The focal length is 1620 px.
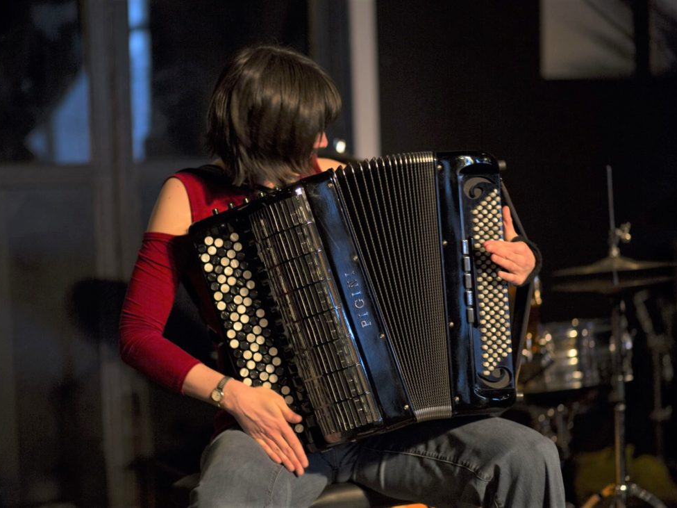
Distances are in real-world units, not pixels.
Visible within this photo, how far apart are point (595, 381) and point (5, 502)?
211 centimetres

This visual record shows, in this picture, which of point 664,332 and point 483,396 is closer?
point 483,396

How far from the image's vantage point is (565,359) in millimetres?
5709

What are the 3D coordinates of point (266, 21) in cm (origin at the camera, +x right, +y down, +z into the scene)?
(-25, -80, 560)

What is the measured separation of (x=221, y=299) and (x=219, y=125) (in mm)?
594

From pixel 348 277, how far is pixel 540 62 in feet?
11.4

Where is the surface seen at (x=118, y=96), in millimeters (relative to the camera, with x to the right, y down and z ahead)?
(-716, -513, 5260)

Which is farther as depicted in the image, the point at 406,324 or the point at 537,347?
the point at 537,347

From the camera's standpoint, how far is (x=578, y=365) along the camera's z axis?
5.73 metres

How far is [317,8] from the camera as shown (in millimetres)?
5773

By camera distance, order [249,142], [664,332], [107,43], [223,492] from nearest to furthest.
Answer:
[223,492] → [249,142] → [107,43] → [664,332]

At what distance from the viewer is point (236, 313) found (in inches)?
119

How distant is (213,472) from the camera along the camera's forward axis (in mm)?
2966

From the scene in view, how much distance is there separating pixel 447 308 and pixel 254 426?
44 cm

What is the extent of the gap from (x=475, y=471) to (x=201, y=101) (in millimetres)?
2601

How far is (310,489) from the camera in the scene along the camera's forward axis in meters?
3.23

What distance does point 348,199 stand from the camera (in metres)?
3.11

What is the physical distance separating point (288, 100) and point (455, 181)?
464 millimetres

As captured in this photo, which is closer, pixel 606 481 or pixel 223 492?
pixel 223 492

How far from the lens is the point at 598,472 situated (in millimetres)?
6107

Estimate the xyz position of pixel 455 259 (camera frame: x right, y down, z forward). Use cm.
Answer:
(23, 1, 315)

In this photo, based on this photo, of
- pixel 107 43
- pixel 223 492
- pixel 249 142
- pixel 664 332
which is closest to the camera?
pixel 223 492

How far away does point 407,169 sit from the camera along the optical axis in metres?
3.15
